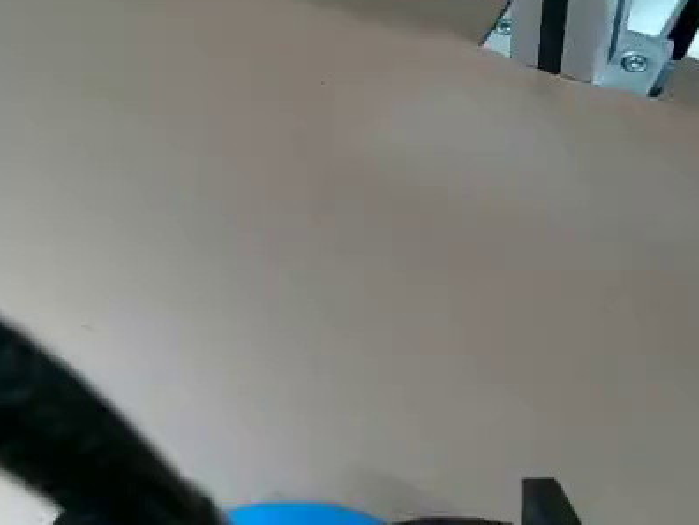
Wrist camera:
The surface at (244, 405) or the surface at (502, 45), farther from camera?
surface at (502, 45)

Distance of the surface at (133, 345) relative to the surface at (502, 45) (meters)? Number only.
0.206

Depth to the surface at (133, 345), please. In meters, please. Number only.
0.259

